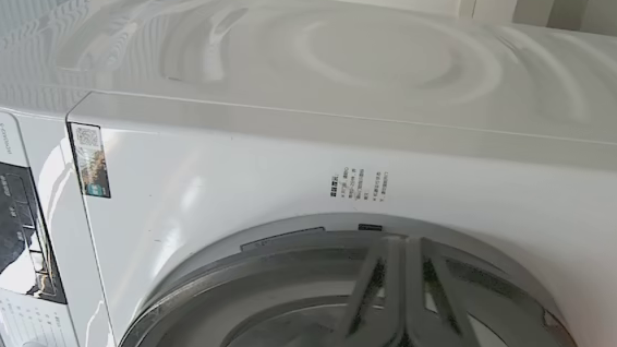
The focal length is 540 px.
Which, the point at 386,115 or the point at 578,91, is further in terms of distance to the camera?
the point at 578,91

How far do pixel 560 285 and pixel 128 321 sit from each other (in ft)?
1.426

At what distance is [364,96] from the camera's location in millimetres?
509

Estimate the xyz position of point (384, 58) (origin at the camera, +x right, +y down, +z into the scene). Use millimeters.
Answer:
(85, -131, 615)

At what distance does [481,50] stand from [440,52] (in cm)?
6.5

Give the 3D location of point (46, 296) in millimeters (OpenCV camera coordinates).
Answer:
(-256, 122, 555)

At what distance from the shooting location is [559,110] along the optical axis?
514 mm

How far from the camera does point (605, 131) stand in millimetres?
476

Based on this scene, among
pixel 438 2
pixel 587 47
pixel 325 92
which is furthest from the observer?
pixel 438 2

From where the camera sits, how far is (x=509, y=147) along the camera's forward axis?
0.442 metres

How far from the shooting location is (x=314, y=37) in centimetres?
66.1

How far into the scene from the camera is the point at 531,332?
0.464m

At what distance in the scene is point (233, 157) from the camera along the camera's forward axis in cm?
45.4

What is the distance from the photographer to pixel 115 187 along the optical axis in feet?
1.574

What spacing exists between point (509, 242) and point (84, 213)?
37.9cm

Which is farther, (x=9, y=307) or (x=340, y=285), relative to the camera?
(x=9, y=307)

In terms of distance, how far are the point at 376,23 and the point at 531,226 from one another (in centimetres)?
40.3

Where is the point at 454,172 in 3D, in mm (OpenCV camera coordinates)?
(121, 0, 439)

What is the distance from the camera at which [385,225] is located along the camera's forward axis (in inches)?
18.03

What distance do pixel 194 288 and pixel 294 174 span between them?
5.11 inches

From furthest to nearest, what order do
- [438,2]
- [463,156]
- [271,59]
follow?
[438,2], [271,59], [463,156]

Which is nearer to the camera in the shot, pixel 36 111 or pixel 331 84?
pixel 36 111

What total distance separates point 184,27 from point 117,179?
252 mm
